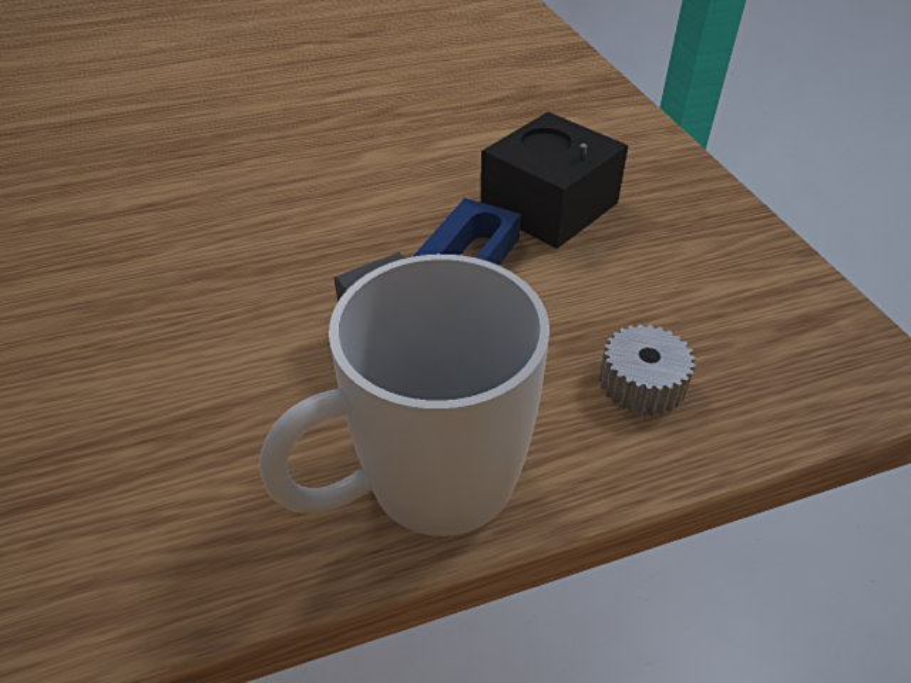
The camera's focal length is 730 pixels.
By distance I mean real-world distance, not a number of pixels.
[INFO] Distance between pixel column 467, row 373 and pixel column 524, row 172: 15.6 centimetres
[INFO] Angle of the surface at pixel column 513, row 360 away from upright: 3°
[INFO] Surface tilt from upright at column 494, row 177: 0°
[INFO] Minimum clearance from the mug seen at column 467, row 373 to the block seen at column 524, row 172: 13.9 centimetres
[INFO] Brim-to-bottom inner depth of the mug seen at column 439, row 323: 9.2 centimetres
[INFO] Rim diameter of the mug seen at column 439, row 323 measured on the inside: 7.4 centimetres
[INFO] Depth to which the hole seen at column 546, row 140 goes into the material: 0.4 centimetres
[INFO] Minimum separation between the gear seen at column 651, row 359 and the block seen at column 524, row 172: 9.3 centimetres
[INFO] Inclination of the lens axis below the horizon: 46°
